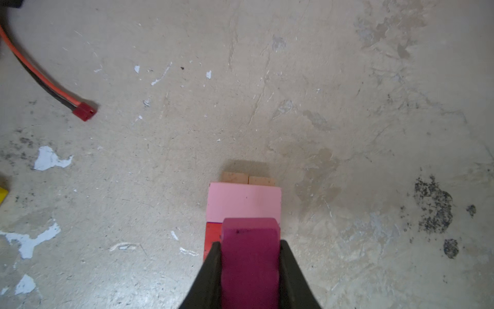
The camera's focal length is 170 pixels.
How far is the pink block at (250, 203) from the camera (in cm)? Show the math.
Real span: about 5.9 cm
Edges: (207, 202), (280, 204)
Span in pixels = sqrt((280 - 207)^2 + (204 - 202)^2) = 73 px
Depth = focal length * real span / span in pixels = 170 * 5.9 / 73 = 13.7 cm
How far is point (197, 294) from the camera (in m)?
0.062
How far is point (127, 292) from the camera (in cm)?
15.0
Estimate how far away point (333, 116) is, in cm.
19.1
